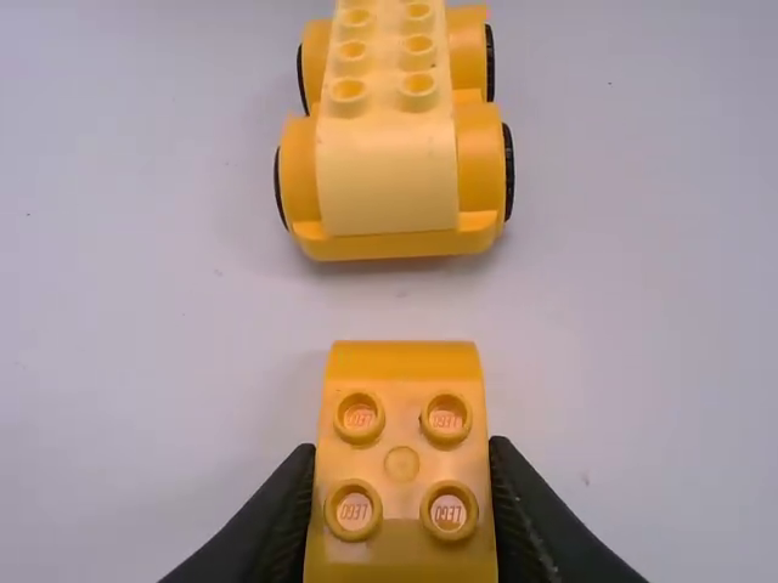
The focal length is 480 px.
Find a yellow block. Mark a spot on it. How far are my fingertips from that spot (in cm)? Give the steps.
Where the fingertips would meet: at (401, 468), depth: about 9.5 cm
Yellow block: at (401, 513), depth: about 8.0 cm
Ahead = object depth - fingertip depth = 8.0 - 9.5 = -1.5 cm
Right of the fingertips: about 0.0 cm
Down from the fingertips: about 0.2 cm
Total distance = sqrt(ahead^2 + right^2 + down^2) = sqrt((-1.5)^2 + 0.0^2 + 0.2^2) = 1.5 cm
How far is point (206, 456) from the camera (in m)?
0.111
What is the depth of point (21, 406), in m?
0.122
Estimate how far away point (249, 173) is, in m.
0.160
